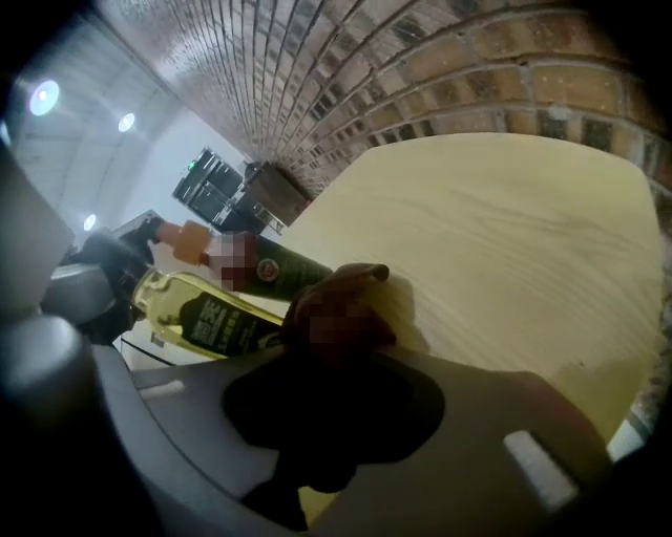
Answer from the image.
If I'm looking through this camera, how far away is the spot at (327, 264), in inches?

The spot at (327, 264) sits about 8.9in away.

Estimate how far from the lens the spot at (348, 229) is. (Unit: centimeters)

Somewhere near 24.5cm.

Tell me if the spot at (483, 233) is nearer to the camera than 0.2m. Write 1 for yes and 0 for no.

1

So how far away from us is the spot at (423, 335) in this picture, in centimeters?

It's roughly 10.1cm from the lens.

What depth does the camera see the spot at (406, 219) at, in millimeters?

Roughly 175mm from the viewpoint.

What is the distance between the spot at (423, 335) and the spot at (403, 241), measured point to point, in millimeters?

roughly 96mm

